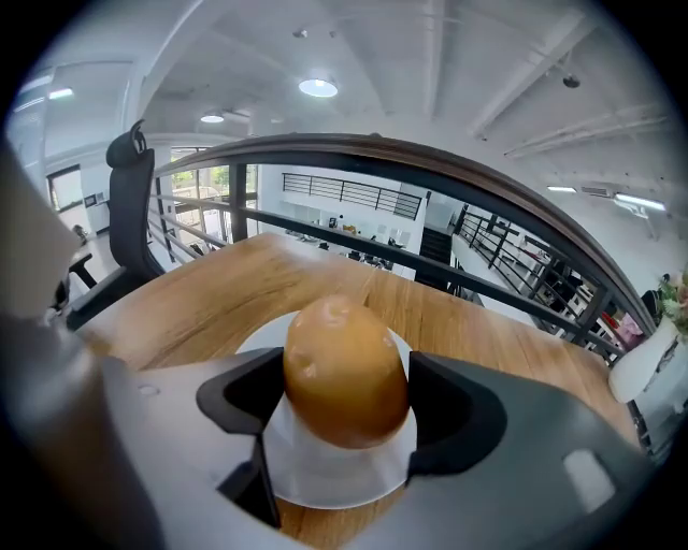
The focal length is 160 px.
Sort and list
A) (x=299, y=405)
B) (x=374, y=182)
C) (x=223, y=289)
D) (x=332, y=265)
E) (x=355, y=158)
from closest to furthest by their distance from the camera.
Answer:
1. (x=299, y=405)
2. (x=223, y=289)
3. (x=332, y=265)
4. (x=355, y=158)
5. (x=374, y=182)

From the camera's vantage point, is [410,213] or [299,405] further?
[410,213]

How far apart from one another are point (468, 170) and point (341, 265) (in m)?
0.294

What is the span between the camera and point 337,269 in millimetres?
255

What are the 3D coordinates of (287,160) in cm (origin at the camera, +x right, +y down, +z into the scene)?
(-15.0, -28.5, 35.2)

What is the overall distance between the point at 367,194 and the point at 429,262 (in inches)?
228.10

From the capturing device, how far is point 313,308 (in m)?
0.096

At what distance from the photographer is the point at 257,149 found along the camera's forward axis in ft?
1.164

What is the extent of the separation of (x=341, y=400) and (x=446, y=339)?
15.8 cm

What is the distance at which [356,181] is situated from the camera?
5.348 metres

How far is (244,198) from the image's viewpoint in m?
0.498

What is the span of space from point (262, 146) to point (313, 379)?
52.5cm

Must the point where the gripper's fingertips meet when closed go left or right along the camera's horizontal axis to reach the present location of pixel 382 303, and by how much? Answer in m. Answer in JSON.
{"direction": "right", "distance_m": 0.052}

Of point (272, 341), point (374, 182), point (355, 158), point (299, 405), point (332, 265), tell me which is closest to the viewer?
point (299, 405)

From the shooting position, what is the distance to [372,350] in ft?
0.238

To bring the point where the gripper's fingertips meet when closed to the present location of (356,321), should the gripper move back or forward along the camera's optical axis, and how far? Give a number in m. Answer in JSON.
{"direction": "back", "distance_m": 0.022}

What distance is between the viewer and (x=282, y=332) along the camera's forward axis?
0.426ft

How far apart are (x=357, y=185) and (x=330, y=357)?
625.1 cm

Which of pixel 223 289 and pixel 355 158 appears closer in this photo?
pixel 223 289

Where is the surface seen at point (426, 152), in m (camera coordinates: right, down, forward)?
(0.148, -0.225, 0.243)

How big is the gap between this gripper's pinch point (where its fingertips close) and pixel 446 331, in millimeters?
147

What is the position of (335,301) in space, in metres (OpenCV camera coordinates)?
(-0.006, 0.018, 0.098)

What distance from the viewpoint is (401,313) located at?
19.1 cm

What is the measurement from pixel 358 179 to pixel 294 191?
269.6 cm

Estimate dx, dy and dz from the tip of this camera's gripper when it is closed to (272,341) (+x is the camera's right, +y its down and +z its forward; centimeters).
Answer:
(-5.4, 0.3, 1.5)

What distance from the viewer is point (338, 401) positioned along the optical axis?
60mm

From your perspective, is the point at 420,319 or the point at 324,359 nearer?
the point at 324,359
